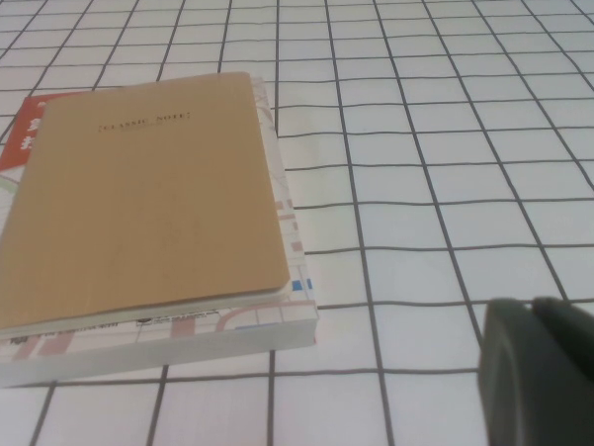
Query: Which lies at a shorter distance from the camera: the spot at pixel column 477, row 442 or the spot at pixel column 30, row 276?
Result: the spot at pixel column 477, row 442
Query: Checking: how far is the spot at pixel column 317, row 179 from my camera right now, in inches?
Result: about 14.8 inches
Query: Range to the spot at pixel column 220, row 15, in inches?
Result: about 23.1 inches
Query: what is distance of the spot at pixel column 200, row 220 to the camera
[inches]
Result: about 12.2 inches
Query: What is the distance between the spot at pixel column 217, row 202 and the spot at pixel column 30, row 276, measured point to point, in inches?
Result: about 3.8 inches
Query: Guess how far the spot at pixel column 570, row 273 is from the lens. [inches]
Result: about 12.2 inches
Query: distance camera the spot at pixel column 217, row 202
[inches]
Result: about 12.5 inches
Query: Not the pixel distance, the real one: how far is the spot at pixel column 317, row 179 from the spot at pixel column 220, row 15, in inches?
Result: about 11.4 inches
